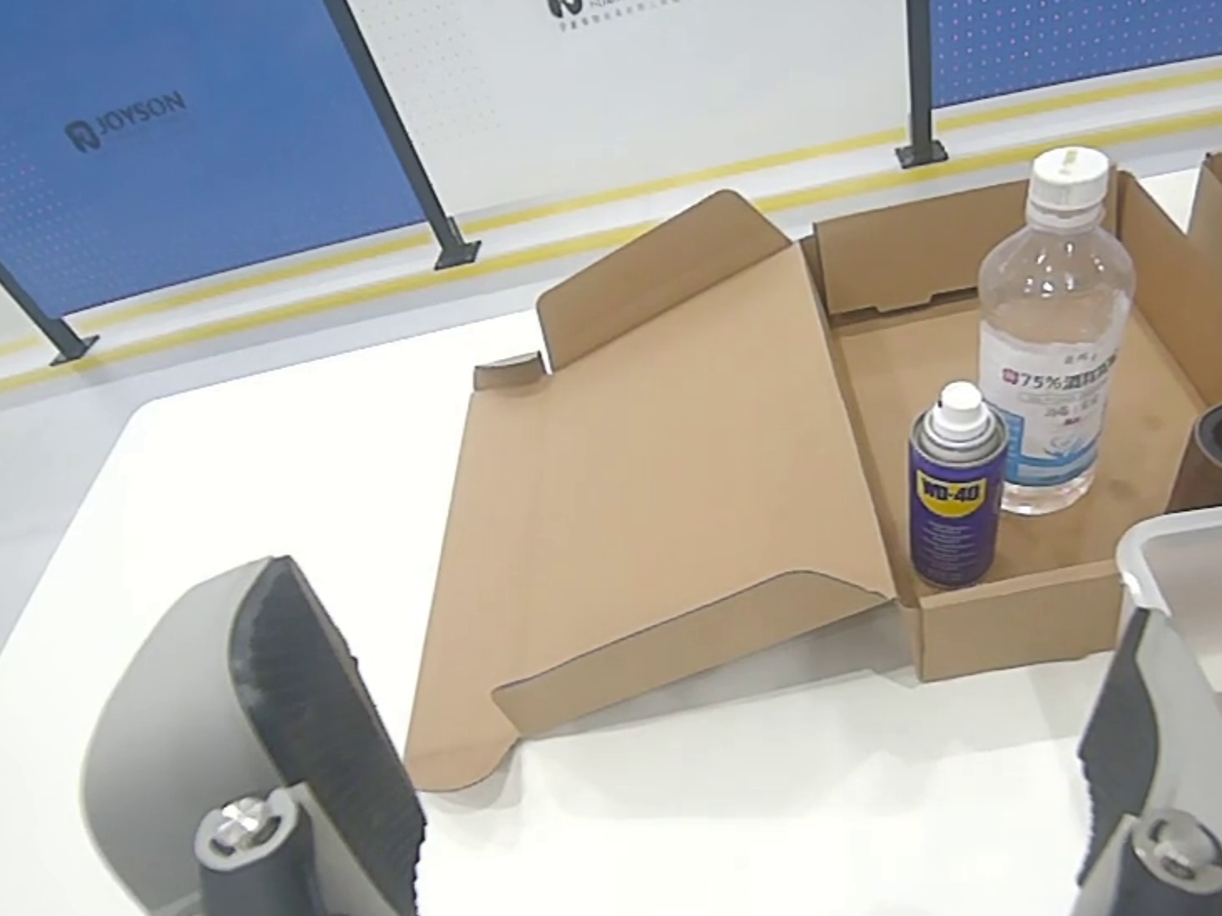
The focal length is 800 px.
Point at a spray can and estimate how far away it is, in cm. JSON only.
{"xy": [955, 458], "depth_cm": 35.4}
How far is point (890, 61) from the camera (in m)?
2.21
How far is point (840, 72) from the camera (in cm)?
223.7
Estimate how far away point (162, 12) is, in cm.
204.4
